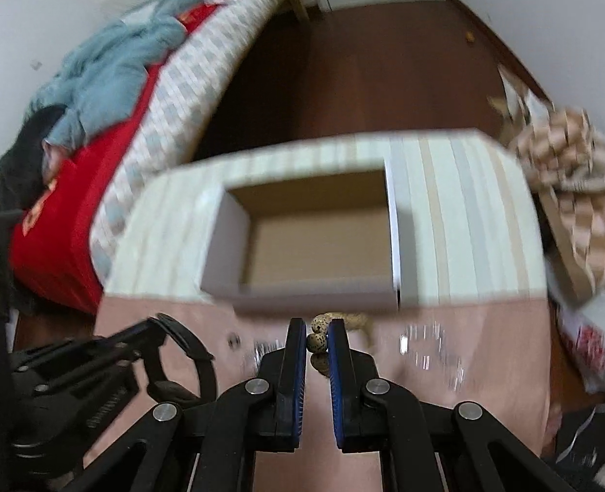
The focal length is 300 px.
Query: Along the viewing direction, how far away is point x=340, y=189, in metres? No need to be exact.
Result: The camera is 0.31 metres from point x=340, y=189.
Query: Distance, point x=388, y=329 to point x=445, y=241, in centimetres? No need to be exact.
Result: 11 centimetres
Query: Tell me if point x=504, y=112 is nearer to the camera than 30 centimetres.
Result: No
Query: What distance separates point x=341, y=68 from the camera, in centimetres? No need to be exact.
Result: I'd say 124 centimetres.
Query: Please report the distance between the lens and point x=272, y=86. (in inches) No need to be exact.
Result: I'd estimate 52 inches.
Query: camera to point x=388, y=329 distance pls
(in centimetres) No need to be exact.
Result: It's about 26 centimetres away.
